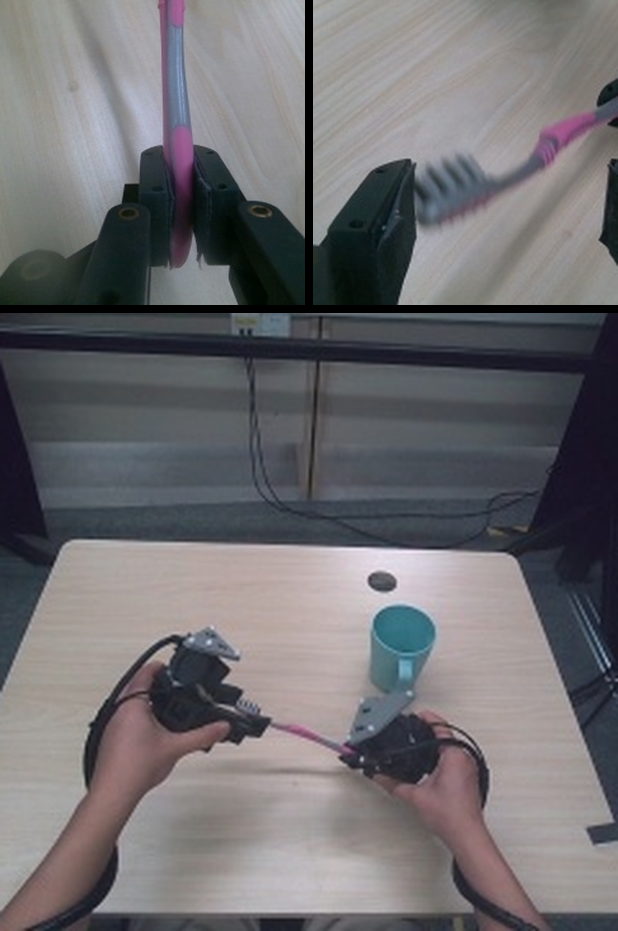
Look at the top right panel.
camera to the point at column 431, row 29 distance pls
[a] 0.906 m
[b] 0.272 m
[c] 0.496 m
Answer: [b] 0.272 m
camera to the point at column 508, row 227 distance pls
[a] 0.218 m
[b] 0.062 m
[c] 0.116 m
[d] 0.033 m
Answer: [a] 0.218 m
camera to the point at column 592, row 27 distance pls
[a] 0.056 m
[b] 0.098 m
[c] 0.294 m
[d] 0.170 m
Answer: [c] 0.294 m
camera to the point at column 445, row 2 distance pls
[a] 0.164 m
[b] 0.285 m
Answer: [b] 0.285 m
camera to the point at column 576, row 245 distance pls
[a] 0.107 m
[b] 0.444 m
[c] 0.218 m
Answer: [c] 0.218 m
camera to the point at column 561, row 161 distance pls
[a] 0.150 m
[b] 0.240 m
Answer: [b] 0.240 m
